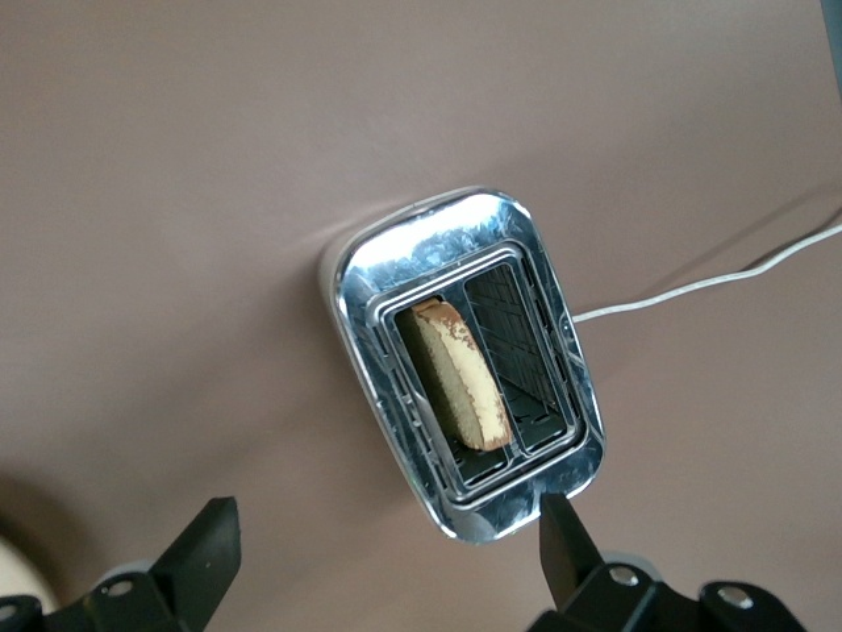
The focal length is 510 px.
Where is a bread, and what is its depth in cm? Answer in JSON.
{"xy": [457, 373], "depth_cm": 31.4}
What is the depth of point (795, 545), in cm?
71.0
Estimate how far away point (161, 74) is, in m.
0.427
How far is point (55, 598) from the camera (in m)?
0.464
